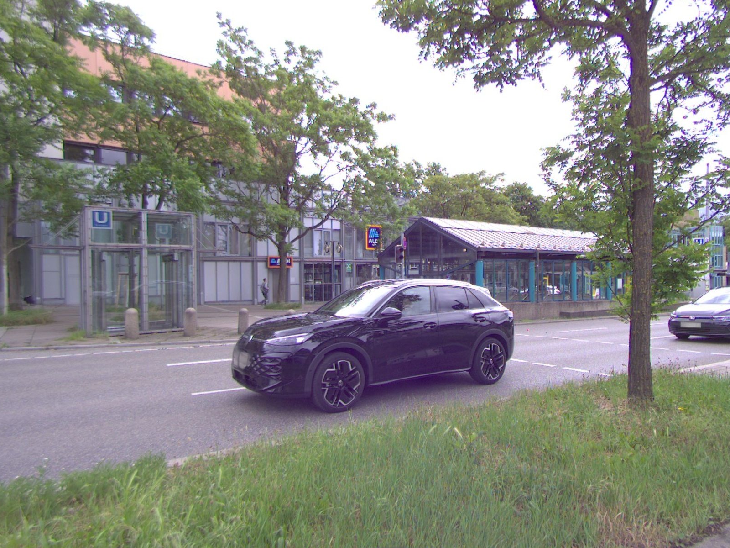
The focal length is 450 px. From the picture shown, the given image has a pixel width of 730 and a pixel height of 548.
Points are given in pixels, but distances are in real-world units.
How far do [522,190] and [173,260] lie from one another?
194ft

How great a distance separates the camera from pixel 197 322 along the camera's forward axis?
593 inches

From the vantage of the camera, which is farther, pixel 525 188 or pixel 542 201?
pixel 525 188

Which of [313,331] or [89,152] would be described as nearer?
[313,331]

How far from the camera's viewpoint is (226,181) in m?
24.7

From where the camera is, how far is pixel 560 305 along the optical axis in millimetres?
21502

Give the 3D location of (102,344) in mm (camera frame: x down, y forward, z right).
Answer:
(1710, 11726, -6564)

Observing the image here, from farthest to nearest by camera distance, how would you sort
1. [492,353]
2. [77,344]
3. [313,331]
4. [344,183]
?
[344,183] → [77,344] → [492,353] → [313,331]

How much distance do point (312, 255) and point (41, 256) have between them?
49.9 ft

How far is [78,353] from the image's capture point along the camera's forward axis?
10.4 m

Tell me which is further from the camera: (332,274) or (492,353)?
(332,274)

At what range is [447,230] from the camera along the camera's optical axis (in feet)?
65.0

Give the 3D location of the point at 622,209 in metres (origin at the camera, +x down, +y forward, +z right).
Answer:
(-0.61, 4.27, 2.53)

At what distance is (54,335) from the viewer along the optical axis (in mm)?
12405

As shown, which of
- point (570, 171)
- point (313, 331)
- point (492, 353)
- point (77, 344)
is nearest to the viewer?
point (570, 171)

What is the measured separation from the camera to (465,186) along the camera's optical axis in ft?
100

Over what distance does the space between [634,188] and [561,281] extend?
19346 millimetres

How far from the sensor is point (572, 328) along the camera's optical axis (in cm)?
1474

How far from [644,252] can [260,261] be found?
91.3ft

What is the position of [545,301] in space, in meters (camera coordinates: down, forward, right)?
(1.26, 20.88, 8.60)

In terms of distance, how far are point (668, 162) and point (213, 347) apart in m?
10.0

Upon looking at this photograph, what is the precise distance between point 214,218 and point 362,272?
14717mm

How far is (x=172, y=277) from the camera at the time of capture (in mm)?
14629
